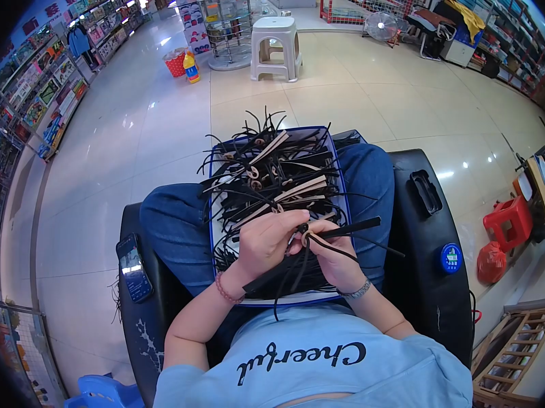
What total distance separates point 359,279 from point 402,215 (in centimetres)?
23.6

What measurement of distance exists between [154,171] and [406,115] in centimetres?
186.3

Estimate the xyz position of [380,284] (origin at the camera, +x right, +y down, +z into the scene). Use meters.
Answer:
(0.272, 0.204, 0.449)

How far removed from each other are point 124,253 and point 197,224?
23.0 cm

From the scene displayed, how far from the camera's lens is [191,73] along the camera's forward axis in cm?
139.7

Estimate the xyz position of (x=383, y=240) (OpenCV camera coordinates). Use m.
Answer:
(0.244, 0.081, 0.410)

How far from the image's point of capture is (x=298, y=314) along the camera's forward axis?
1.141 ft

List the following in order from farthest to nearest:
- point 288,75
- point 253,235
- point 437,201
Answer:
point 288,75, point 437,201, point 253,235

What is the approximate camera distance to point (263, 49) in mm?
1428

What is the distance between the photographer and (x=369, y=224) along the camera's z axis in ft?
0.84

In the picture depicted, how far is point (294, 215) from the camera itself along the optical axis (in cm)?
27.1

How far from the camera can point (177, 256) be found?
1.291 ft

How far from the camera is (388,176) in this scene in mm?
398

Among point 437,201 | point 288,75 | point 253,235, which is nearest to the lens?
point 253,235

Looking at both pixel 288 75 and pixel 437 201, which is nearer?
pixel 437 201

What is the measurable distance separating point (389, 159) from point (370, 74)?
1.65 meters

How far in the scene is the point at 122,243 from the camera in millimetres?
421

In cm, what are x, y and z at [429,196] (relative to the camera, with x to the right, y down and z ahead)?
(37.5, -2.0, 39.8)

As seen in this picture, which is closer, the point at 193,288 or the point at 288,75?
the point at 193,288

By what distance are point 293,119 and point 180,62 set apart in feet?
4.28

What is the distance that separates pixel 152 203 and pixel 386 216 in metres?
0.50

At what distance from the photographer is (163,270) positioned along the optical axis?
0.43 meters

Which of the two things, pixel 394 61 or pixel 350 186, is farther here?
pixel 394 61
